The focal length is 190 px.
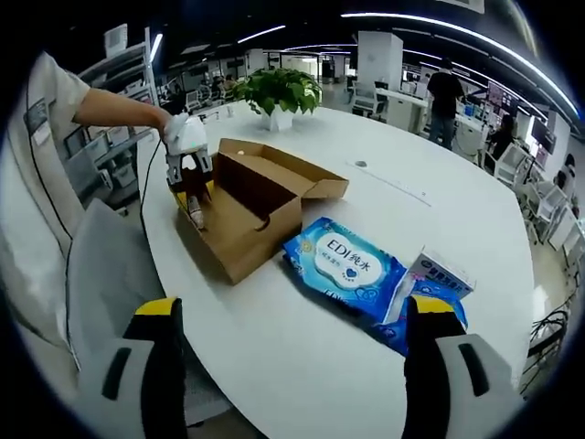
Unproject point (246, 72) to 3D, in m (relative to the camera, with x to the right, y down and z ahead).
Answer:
(-1.568, -4.788, 4.976)

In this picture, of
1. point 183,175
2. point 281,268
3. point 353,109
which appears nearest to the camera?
point 281,268

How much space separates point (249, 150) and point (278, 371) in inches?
20.74

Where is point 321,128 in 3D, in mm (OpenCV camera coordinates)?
(128, -402, 813)

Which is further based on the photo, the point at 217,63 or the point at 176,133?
the point at 217,63

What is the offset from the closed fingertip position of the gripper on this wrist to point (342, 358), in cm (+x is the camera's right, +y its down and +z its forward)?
(5.2, 13.1, 6.7)

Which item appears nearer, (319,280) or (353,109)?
(319,280)

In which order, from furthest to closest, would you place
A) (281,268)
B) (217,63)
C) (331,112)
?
1. (217,63)
2. (331,112)
3. (281,268)

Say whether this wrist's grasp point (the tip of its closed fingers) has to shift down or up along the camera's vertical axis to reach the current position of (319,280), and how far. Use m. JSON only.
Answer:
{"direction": "down", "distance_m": 0.033}

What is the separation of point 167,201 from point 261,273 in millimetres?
370

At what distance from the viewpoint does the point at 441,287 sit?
0.663 feet

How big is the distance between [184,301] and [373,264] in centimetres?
30.6

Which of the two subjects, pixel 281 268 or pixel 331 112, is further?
pixel 331 112

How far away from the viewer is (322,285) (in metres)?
0.248

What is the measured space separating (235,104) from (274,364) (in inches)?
74.72

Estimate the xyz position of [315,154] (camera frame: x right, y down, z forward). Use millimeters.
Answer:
(73, -203, 604)

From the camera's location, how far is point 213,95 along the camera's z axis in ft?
16.044

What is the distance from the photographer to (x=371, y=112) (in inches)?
109.80

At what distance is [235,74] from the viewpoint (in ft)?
16.013

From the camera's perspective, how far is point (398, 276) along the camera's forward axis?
0.238 m

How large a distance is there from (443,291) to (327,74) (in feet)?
21.346

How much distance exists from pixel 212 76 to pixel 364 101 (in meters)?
4.952

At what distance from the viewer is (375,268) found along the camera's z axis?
25.7 cm

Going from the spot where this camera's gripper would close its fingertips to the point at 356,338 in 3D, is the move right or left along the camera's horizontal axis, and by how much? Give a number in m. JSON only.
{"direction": "right", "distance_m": 0.074}

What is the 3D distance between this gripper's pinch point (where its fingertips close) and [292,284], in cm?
16.4

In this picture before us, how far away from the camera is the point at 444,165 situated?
570mm

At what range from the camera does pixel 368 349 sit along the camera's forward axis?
199 mm
